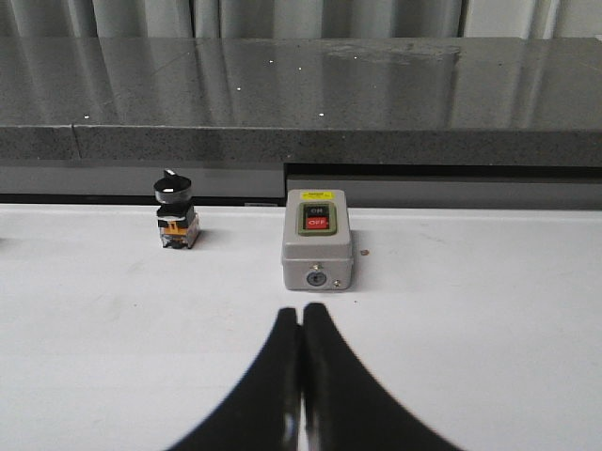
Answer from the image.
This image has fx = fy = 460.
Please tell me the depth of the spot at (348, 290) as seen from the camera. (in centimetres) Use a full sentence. From the lens, the spot at (348, 290) is about 39.5 centimetres away.
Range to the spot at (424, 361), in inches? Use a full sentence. The z-distance from the camera to the spot at (424, 361) is 12.9 inches.
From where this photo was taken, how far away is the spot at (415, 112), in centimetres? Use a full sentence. The spot at (415, 112) has a depth from the camera of 52.0 centimetres.
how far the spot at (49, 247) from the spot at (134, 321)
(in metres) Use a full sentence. distance from the spot at (49, 247) to the spot at (134, 321) is roughly 0.159 metres
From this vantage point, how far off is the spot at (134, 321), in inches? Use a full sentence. The distance between the lens and the spot at (134, 321) is 14.4 inches.
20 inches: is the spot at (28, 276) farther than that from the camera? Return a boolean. False
